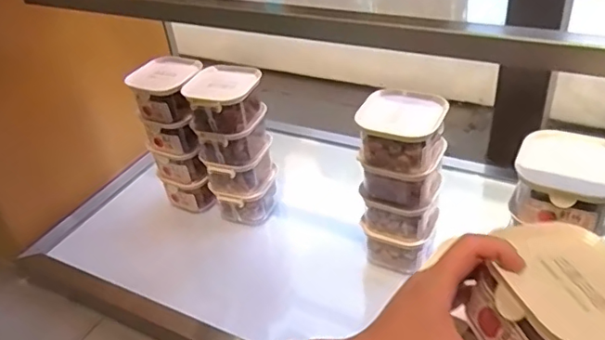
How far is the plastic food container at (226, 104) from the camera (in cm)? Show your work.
Opposite edges: (180, 93), (257, 93)
Physical size ≈ 12.9 cm
Size in the image = 257 − 180 = 77 px
Focal length ≈ 530 px
Depth = focal length × physical size / size in the image = 530 × 12.9 / 77 = 88.8 cm
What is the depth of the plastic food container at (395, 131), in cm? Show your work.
Opposite edges: (354, 116), (446, 116)
Physical size ≈ 13.1 cm
Size in the image = 446 − 354 = 92 px
Depth = focal length × physical size / size in the image = 530 × 13.1 / 92 = 75.5 cm
